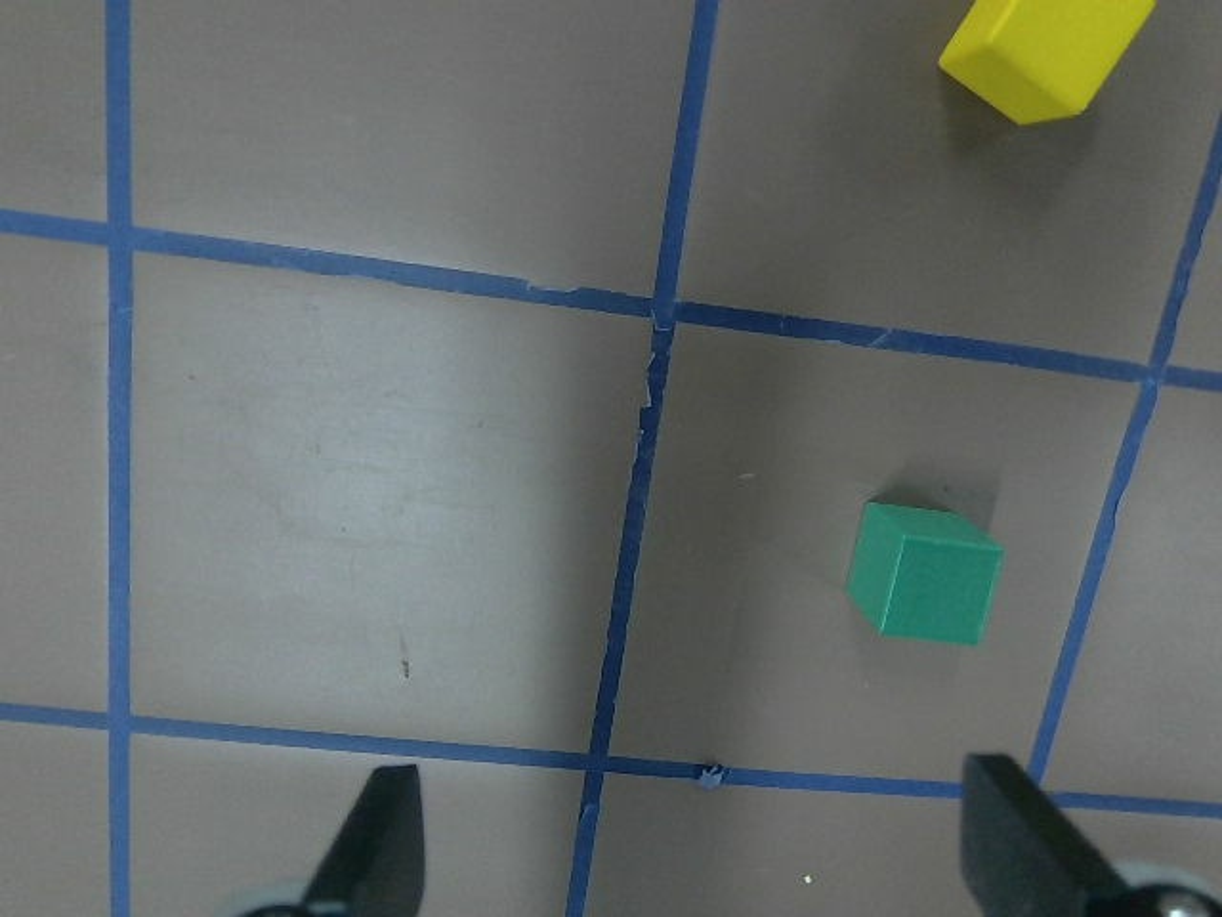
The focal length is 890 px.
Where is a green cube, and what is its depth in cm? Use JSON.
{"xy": [923, 577], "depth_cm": 39.6}
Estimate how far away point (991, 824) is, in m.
0.133
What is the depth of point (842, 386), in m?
0.422
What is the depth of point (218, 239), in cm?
38.7
